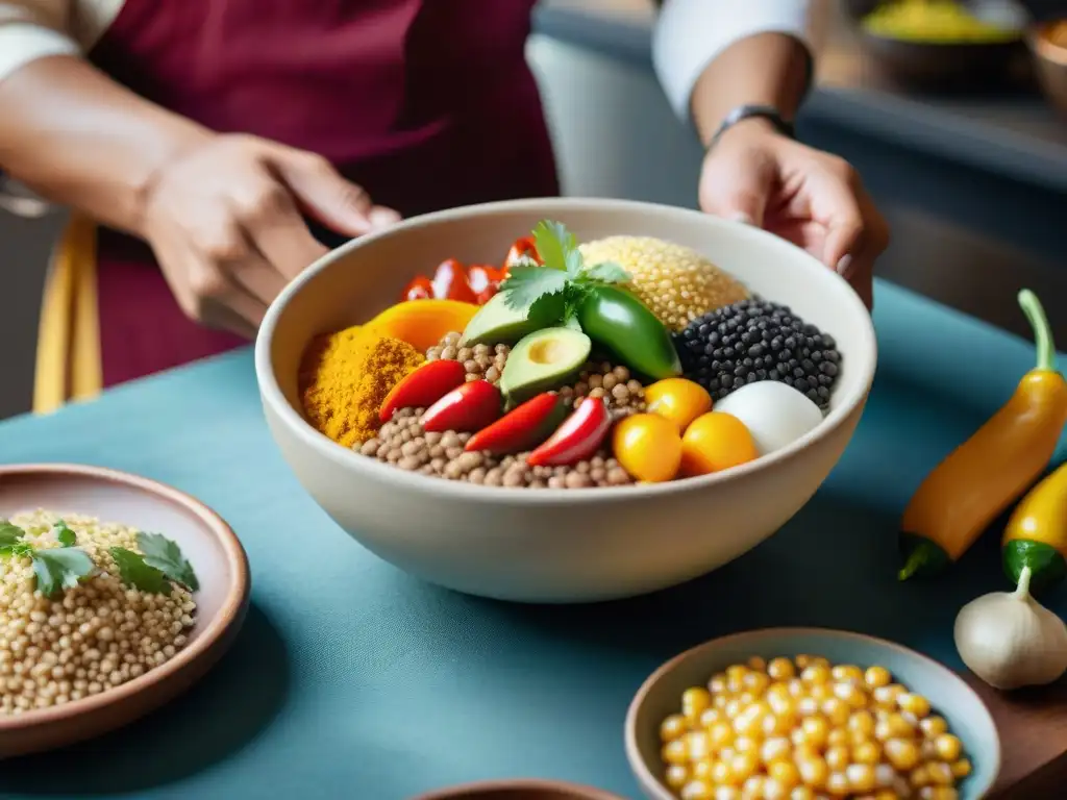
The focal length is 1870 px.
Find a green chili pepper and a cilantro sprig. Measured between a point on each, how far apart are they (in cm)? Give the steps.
Green chili pepper: at (628, 331), depth ≈ 92.1 cm
Cilantro sprig: at (556, 277), depth ≈ 94.2 cm
Offset across the image ≈ 4.5 cm
Depth offset = 94.2 - 92.1 = 2.1 cm
Total distance = √(offset across the image² + depth offset²) = √(4.5² + 2.1²) = 5.0 cm
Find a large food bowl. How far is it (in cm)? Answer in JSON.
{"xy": [553, 519], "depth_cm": 81.6}
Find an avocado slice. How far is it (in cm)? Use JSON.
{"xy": [543, 363], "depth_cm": 91.9}
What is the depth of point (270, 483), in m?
1.012
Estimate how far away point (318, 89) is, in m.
1.269
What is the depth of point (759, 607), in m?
0.911
